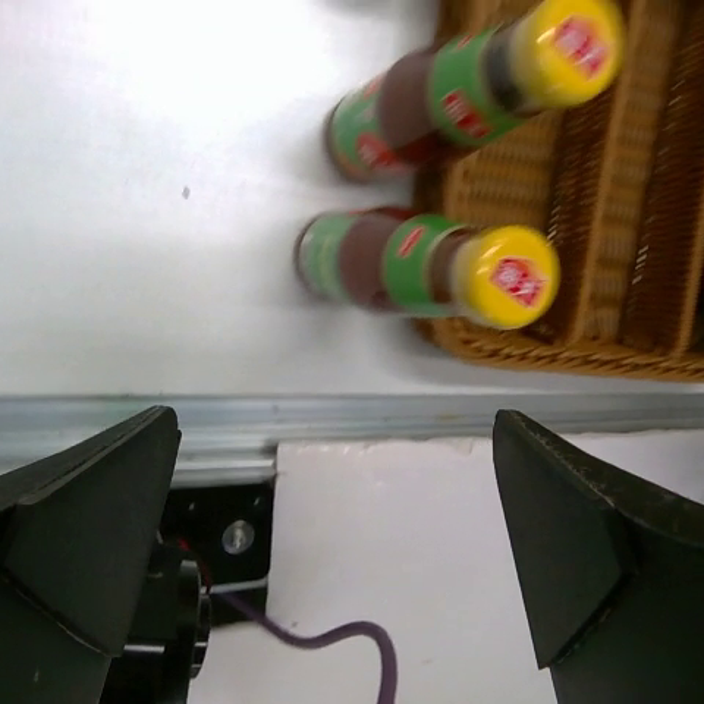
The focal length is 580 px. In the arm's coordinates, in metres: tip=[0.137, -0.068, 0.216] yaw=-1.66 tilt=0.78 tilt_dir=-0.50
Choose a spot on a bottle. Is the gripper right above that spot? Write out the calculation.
Bottle: pixel (446, 101)
Spot straight below the gripper: (217, 326)
Error right in the image ≈ 0.069 m
Error up in the image ≈ 0.100 m
Image right, in the arm's axes = (cos(yaw), sin(yaw)) = (cos(-1.66), sin(-1.66)) = (-0.089, -0.996)
Image up, in the arm's axes = (-sin(yaw), cos(yaw)) = (0.996, -0.089)
Move = error right × image right + error up × image up = 0.069 × (-0.089, -0.996) + 0.100 × (0.996, -0.089) = (0.093, -0.078) m
Goal = tip + move = (0.137, -0.068) + (0.093, -0.078) = (0.230, -0.146) m
Distance to move = √(0.093² + (-0.078)²) = 0.121 m
Lined up (within 0.02 m)? 0.121 ≥ 0.02, so no
